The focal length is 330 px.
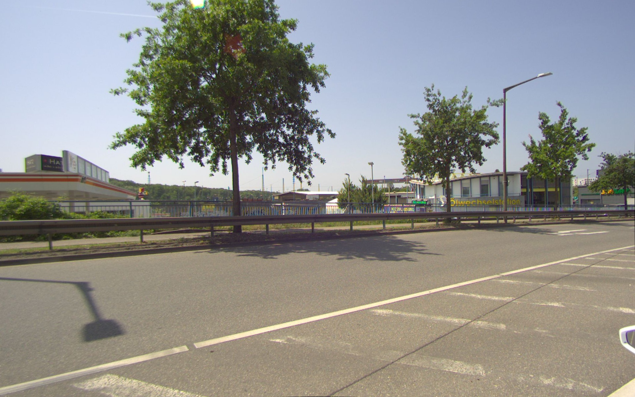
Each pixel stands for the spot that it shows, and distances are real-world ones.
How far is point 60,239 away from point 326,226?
32.4ft

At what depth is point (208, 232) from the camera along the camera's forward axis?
12.5m

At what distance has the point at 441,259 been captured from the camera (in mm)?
8225

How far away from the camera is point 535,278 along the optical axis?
21.0ft

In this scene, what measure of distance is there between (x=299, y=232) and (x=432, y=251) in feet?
15.4

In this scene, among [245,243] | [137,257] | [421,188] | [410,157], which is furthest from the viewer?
[421,188]

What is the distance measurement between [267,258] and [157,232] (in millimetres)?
6058

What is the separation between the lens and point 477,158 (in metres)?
19.7

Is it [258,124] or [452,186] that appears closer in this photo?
[258,124]

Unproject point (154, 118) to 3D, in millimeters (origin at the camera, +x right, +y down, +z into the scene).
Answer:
(-4908, -2342, 9663)

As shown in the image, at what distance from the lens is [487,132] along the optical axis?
17879mm

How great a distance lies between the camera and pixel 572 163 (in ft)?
78.8

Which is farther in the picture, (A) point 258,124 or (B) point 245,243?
(A) point 258,124

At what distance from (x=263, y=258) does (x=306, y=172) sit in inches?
252

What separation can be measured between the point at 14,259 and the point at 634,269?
13.6m

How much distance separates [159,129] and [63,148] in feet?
30.0

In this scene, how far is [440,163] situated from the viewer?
18753mm

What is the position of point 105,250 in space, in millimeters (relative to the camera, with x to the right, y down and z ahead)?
(-5295, 1178, 8033)

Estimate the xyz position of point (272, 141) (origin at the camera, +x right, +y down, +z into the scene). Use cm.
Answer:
(-201, -240, 1364)

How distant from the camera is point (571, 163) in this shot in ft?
79.0

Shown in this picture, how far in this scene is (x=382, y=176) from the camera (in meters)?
47.1

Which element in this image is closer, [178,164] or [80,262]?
[80,262]

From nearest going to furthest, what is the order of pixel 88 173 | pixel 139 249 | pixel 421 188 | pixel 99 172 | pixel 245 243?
pixel 139 249 < pixel 245 243 < pixel 88 173 < pixel 99 172 < pixel 421 188
